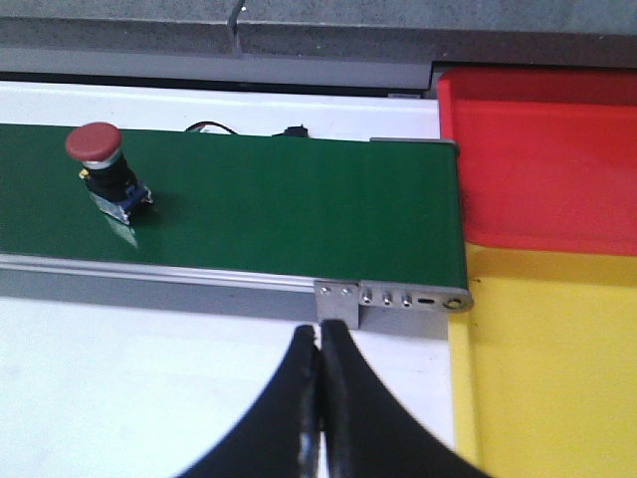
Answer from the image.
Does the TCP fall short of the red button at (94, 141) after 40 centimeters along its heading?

no

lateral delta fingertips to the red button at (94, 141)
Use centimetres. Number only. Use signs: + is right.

-16.1

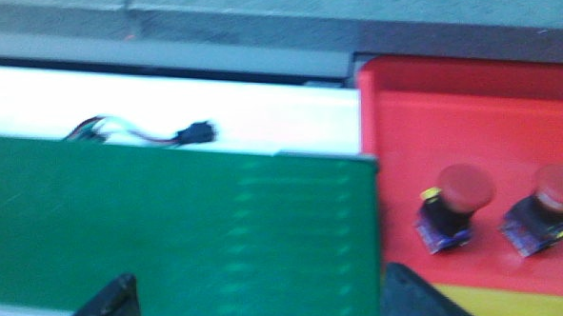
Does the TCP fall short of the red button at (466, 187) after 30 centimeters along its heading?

no

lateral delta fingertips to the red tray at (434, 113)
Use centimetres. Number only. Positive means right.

17.7

